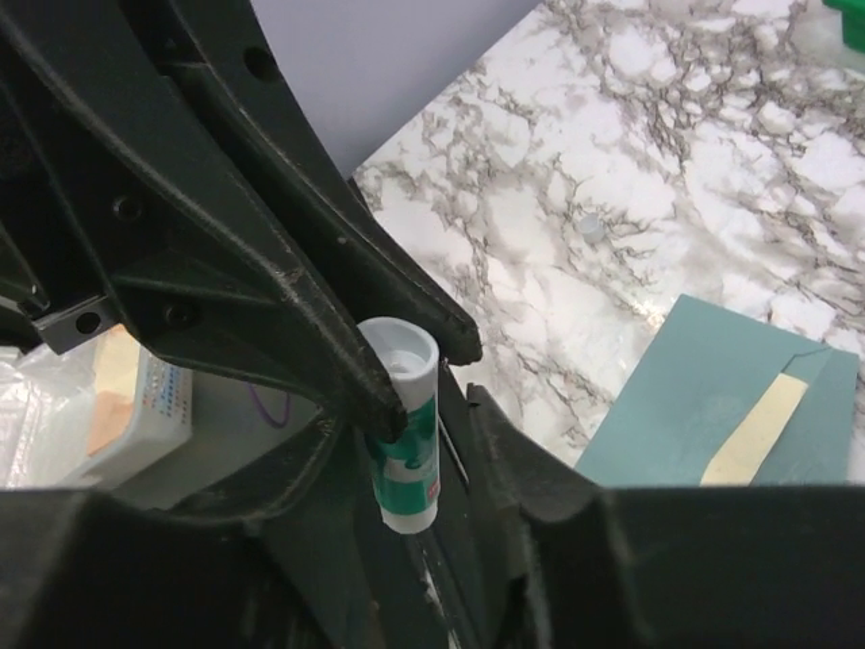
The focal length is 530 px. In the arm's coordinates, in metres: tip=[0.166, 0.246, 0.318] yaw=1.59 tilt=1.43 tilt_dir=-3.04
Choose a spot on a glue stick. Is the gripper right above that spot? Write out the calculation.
Glue stick: pixel (403, 467)
Spot straight below the gripper: (414, 397)
Offset right in the image ≈ 0.002 m
Offset up in the image ≈ -0.022 m
Image right, in the arm's axes = (cos(yaw), sin(yaw)) = (cos(1.59), sin(1.59)) = (-0.019, 1.000)
Image up, in the arm's axes = (-sin(yaw), cos(yaw)) = (-1.000, -0.019)
Move = offset right × image right + offset up × image up = 0.002 × (-0.019, 1.000) + (-0.022) × (-1.000, -0.019) = (0.022, 0.002) m
Goal = tip + move = (0.166, 0.246) + (0.022, 0.002) = (0.188, 0.248) m
Length of the move = √(0.022² + 0.002²) = 0.022 m
Lined up (within 0.02 m)? 0.022 ≥ 0.02, so no
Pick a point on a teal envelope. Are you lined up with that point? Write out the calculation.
Teal envelope: pixel (712, 358)
Spot straight below the gripper: (414, 397)
Offset right in the image ≈ 0.071 m
Offset up in the image ≈ 0.123 m
Image right, in the arm's axes = (cos(yaw), sin(yaw)) = (cos(1.59), sin(1.59)) = (-0.019, 1.000)
Image up, in the arm's axes = (-sin(yaw), cos(yaw)) = (-1.000, -0.019)
Move = offset right × image right + offset up × image up = 0.071 × (-0.019, 1.000) + 0.123 × (-1.000, -0.019) = (-0.124, 0.069) m
Goal = tip + move = (0.166, 0.246) + (-0.124, 0.069) = (0.042, 0.315) m
Length of the move = √((-0.124)² + 0.069²) = 0.142 m
Lined up (within 0.02 m)? 0.142 ≥ 0.02, so no
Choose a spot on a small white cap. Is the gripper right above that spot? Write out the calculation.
Small white cap: pixel (589, 226)
Spot straight below the gripper: (414, 397)
Offset right in the image ≈ 0.005 m
Offset up in the image ≈ 0.273 m
Image right, in the arm's axes = (cos(yaw), sin(yaw)) = (cos(1.59), sin(1.59)) = (-0.019, 1.000)
Image up, in the arm's axes = (-sin(yaw), cos(yaw)) = (-1.000, -0.019)
Move = offset right × image right + offset up × image up = 0.005 × (-0.019, 1.000) + 0.273 × (-1.000, -0.019) = (-0.273, 0.000) m
Goal = tip + move = (0.166, 0.246) + (-0.273, 0.000) = (-0.107, 0.246) m
Length of the move = √((-0.273)² + 0.000²) = 0.273 m
Lined up (within 0.02 m)? 0.273 ≥ 0.02, so no
